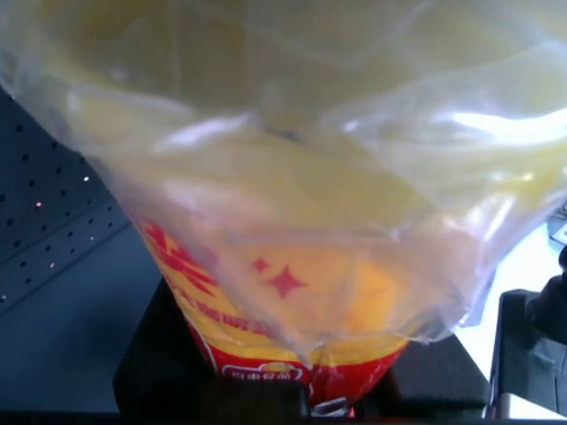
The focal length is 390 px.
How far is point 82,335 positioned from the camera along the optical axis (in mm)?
320

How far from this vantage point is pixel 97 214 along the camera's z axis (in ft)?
1.232

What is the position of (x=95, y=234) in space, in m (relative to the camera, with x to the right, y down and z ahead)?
(-0.196, 0.023, 0.385)

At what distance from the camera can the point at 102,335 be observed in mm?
326

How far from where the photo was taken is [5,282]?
1.012 feet

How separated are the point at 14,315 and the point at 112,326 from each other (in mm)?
83

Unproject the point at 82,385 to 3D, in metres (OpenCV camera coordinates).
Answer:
(-0.161, 0.139, 0.292)

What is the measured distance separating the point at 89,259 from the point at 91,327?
0.078 meters

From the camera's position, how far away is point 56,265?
353mm

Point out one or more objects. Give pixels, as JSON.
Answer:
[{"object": "held can", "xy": [282, 176]}]

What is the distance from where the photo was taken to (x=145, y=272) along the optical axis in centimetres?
38.8

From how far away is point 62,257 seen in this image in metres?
0.356

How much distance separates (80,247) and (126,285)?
6.2 cm

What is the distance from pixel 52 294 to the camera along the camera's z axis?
0.337m

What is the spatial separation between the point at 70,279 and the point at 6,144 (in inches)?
5.76
